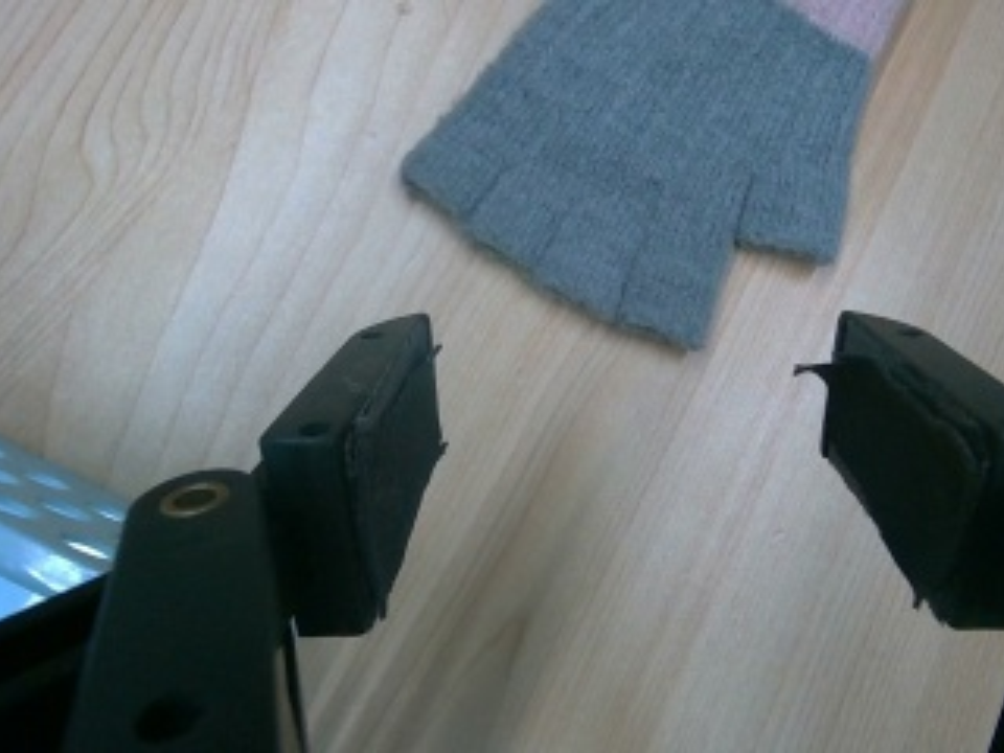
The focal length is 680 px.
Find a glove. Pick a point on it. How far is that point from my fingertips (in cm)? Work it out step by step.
Where the fingertips would meet: at (620, 347), depth ~ 10.8 cm
Glove: at (641, 145), depth ~ 19.4 cm
Forward = object depth - fingertip depth = 19.4 - 10.8 = 8.6 cm
Right of the fingertips ~ 1.0 cm
Down from the fingertips ~ -6.1 cm
Total distance = sqrt(forward**2 + right**2 + down**2) = sqrt(8.6**2 + 1.0**2 + (-6.1)**2) = 10.6 cm
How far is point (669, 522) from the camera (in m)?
0.177
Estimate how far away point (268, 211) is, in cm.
18.0
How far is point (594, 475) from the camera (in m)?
0.177
